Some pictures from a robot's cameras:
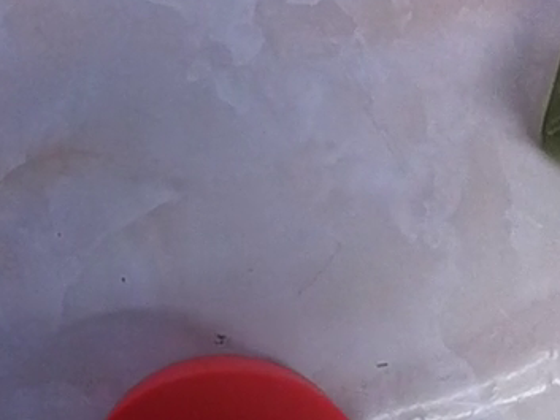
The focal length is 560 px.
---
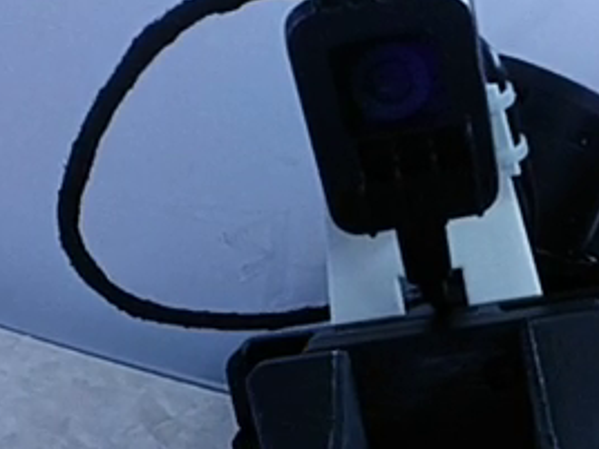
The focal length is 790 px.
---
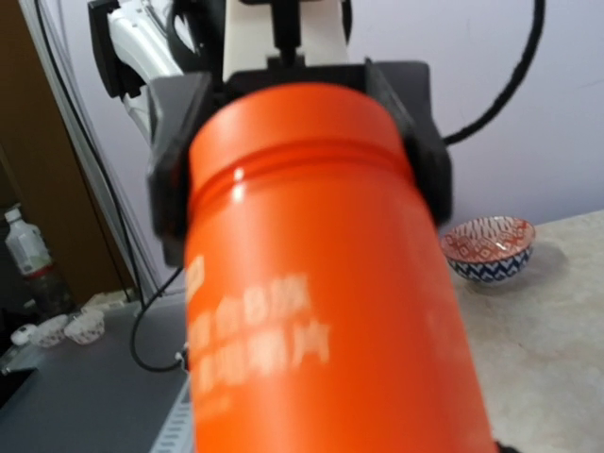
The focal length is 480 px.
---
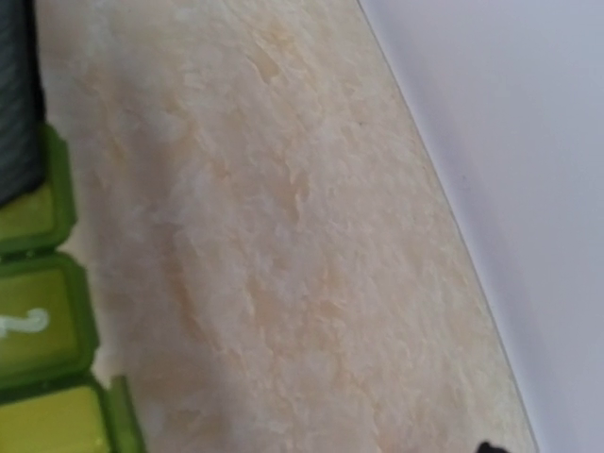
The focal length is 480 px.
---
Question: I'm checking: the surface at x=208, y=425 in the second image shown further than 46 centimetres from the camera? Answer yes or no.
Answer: Yes

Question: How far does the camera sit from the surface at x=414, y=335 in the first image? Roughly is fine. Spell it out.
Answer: Eleven centimetres

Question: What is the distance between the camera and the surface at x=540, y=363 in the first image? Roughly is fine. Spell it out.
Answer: Eleven centimetres

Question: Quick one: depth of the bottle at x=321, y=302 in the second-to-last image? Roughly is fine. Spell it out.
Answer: Seven centimetres

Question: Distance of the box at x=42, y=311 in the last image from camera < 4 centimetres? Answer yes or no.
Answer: No

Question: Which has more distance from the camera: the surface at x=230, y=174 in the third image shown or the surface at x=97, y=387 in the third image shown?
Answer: The surface at x=97, y=387 in the third image shown

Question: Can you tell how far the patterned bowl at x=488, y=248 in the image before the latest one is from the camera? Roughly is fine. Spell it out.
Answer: Sixty centimetres

